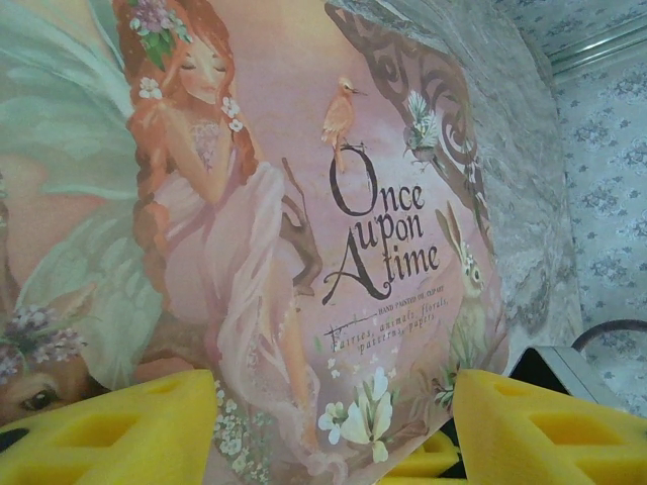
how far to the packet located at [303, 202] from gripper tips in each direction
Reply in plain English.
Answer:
Estimate: 0.9 centimeters to the left, 2.6 centimeters up and 5.4 centimeters forward.
